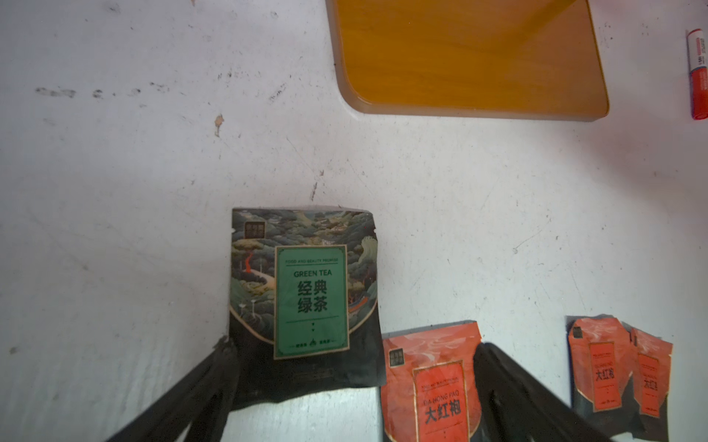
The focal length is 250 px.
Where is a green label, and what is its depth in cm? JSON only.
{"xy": [311, 269], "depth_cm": 13.1}
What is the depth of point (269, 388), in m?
0.12
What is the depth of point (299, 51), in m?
0.14
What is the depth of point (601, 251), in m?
0.24
